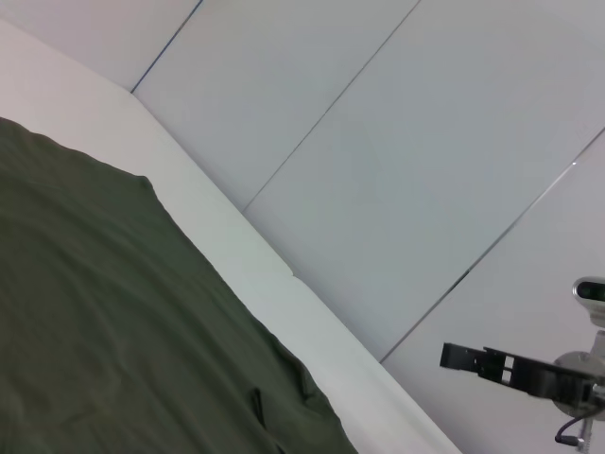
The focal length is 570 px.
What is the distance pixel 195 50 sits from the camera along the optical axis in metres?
1.157

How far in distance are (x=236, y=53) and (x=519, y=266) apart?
648 mm

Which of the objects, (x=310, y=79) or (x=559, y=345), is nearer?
(x=559, y=345)

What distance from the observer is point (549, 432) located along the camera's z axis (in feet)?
2.680

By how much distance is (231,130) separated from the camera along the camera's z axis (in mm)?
1105

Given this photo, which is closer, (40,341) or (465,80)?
(40,341)

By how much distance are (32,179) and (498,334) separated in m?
0.663

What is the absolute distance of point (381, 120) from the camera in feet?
3.216

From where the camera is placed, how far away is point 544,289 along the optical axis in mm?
843

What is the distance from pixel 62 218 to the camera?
1.724 ft

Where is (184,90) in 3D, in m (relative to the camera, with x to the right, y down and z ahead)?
(-0.223, -0.281, 1.158)

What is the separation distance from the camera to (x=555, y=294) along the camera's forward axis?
32.92 inches

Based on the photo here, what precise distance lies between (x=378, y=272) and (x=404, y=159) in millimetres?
193

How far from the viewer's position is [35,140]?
63.4 centimetres

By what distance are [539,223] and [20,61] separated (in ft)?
2.618

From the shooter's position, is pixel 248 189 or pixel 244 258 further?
pixel 248 189

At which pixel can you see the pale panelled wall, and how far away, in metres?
(378, 141), 0.978 metres

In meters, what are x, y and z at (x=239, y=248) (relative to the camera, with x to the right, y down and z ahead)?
(-0.086, 0.027, 0.866)
